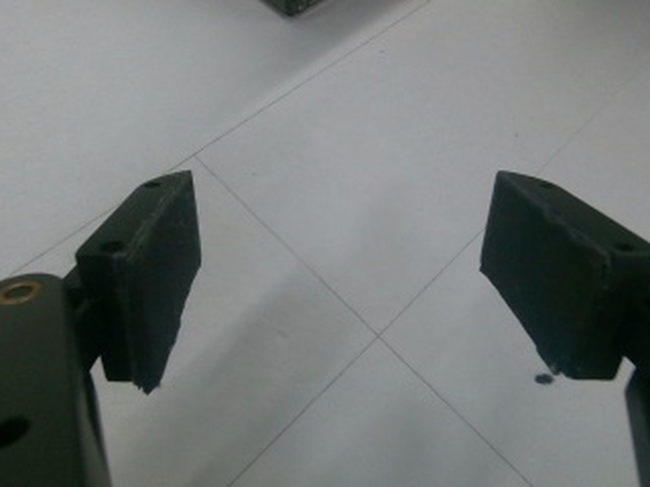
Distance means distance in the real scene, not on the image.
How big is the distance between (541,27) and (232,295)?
0.622ft

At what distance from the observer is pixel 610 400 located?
0.131m

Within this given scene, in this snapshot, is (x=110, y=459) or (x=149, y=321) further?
(x=110, y=459)

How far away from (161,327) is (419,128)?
0.128 metres

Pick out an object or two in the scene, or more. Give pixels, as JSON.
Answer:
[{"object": "box", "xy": [295, 5]}]

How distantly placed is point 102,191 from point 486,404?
14.2cm

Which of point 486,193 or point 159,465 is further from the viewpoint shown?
point 486,193

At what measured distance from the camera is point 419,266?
0.147 metres

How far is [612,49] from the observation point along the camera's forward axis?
0.667ft

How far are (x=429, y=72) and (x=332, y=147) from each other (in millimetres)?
60

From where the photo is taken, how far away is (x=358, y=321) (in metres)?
0.137

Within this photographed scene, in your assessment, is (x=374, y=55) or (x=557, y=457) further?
(x=374, y=55)

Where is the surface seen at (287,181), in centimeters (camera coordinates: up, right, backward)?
(2.2, -1.4, -15.9)

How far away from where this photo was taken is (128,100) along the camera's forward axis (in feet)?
0.562

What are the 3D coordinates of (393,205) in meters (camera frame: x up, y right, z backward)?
(0.013, 0.024, -0.157)

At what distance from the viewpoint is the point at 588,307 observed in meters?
0.077

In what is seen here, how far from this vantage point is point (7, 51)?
17.9 centimetres

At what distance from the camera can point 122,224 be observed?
0.270 ft
